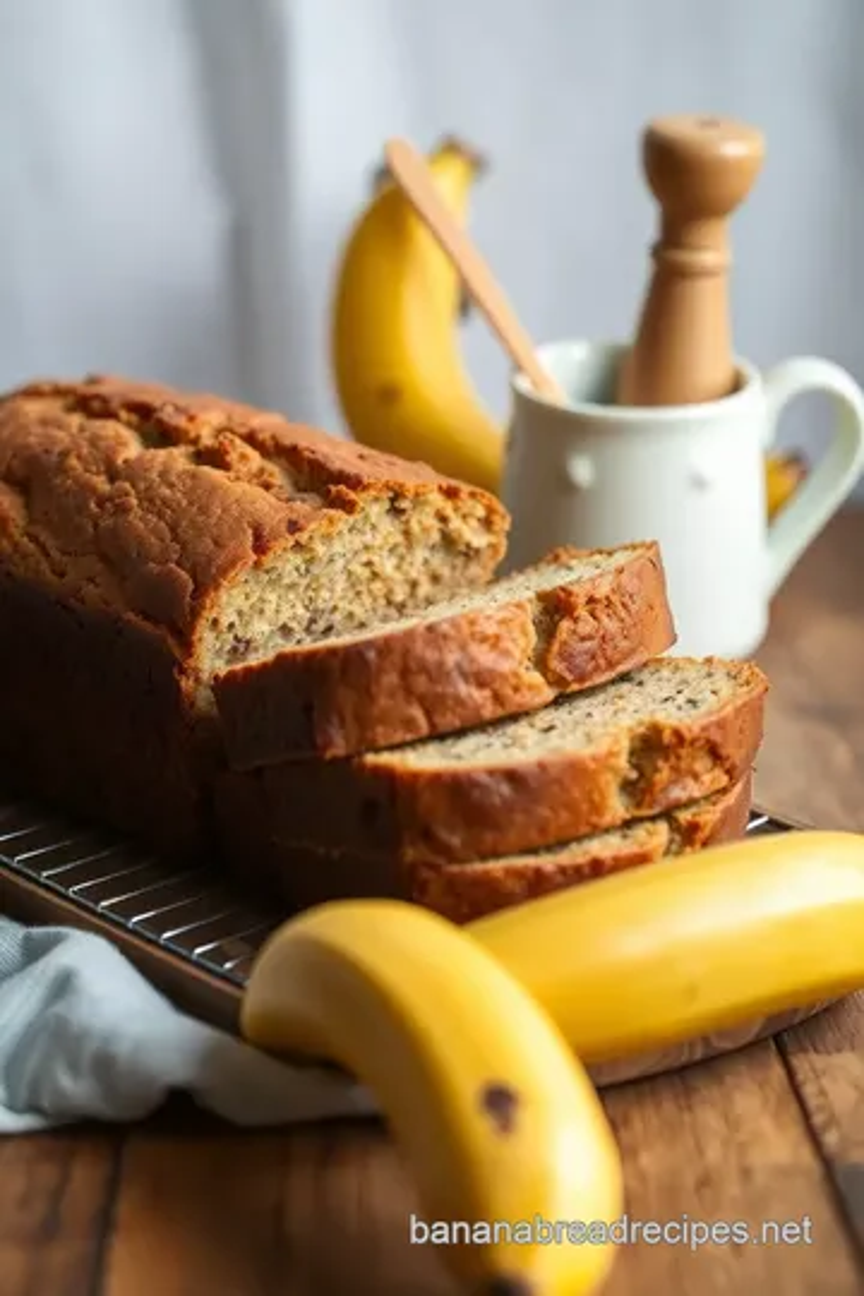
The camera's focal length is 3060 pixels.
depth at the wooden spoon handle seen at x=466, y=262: 35 inches
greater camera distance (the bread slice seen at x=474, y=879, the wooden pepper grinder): the wooden pepper grinder
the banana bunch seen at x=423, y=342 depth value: 37 inches
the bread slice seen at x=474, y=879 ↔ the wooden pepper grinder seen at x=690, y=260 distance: 10 inches
